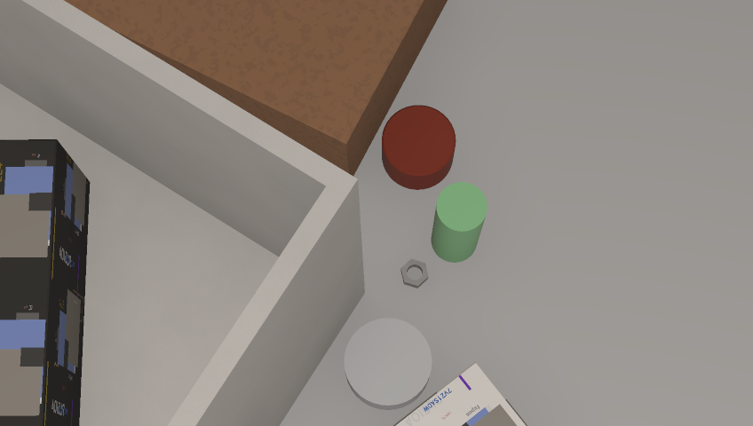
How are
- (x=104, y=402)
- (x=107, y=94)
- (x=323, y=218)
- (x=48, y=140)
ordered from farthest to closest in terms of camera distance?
(x=104, y=402) → (x=48, y=140) → (x=107, y=94) → (x=323, y=218)

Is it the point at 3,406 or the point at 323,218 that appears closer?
the point at 323,218

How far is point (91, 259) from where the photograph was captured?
71.2 centimetres

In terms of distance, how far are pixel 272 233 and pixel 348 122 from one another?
6.5 cm

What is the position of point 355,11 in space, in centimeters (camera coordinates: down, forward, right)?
(-9.8, 67.0, -1.0)

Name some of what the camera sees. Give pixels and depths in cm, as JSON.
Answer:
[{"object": "cylinder", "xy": [417, 146], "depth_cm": 69.9}]

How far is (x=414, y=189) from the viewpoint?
723mm

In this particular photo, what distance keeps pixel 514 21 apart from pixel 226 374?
33.7 cm

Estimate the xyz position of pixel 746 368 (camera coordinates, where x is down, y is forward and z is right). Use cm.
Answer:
(8.0, 70.0, 18.9)

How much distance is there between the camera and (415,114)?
2.309 ft

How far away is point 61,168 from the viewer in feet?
2.156

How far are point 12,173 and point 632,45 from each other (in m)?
0.333

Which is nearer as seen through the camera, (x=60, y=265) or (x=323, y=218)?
(x=323, y=218)

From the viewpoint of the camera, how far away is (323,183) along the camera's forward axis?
19.56 inches

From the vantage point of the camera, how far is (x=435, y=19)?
741 mm

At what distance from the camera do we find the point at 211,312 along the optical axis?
705 millimetres

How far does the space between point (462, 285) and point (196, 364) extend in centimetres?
14.2

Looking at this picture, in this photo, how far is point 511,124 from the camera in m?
0.732
